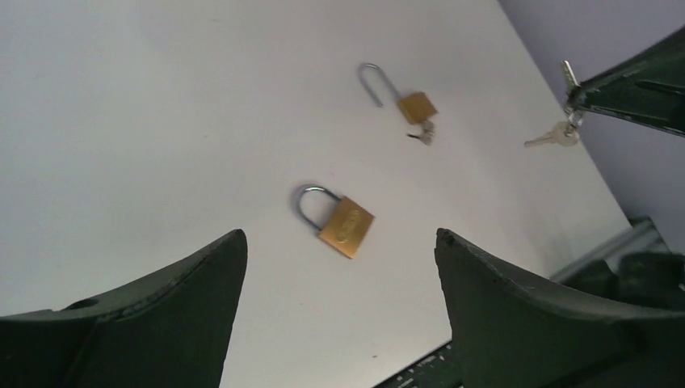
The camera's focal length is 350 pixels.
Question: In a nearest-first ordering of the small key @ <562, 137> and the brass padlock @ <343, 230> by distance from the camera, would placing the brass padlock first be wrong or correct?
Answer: wrong

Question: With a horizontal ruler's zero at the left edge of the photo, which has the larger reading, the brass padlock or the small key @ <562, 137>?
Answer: the small key

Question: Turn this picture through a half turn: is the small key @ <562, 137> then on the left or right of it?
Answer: left

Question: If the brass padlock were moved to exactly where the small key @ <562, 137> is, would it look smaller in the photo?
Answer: no

